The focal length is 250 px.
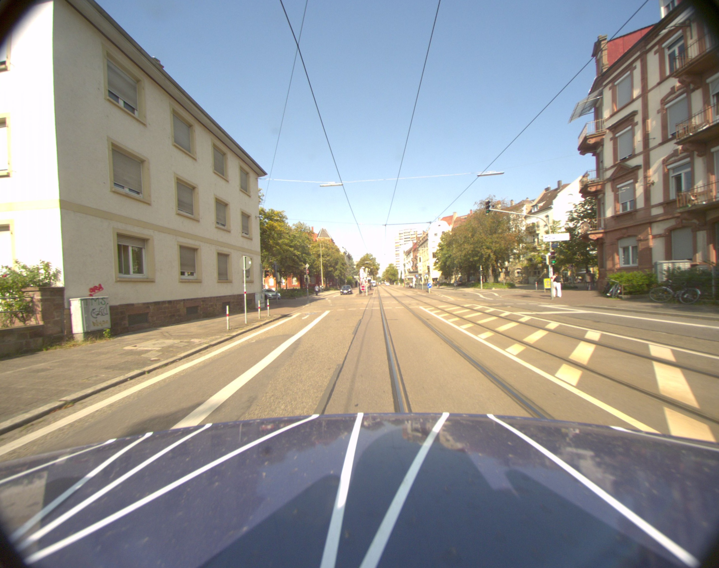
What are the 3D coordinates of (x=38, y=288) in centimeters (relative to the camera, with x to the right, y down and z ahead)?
(-884, 5, 693)

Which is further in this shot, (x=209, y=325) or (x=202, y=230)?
(x=202, y=230)

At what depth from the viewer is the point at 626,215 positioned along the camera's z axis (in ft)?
56.6

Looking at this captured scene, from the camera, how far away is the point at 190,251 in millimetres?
12125

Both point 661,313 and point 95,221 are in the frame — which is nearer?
point 95,221

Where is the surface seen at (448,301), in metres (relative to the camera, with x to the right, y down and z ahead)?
(6.56, 1.06, 18.94)

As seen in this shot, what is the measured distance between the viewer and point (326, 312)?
1526cm

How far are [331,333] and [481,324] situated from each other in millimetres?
5340

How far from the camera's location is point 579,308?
12628mm

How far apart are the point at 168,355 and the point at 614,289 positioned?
21.5m

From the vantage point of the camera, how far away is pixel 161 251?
1028 centimetres

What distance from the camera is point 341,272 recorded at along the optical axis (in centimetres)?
6866

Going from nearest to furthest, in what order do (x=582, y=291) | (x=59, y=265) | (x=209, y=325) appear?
(x=59, y=265), (x=209, y=325), (x=582, y=291)

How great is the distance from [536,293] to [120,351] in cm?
2789

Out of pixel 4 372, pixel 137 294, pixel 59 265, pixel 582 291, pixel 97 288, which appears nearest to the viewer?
pixel 4 372

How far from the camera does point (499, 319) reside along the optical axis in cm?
1016

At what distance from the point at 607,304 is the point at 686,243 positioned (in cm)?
723

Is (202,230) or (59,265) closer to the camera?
(59,265)

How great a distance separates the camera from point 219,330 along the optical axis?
10119 mm

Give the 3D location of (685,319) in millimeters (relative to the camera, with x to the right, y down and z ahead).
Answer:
(10634, 1086, 8275)

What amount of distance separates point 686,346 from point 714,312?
6119mm

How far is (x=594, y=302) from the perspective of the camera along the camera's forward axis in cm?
1390

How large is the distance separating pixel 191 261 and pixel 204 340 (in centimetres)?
577
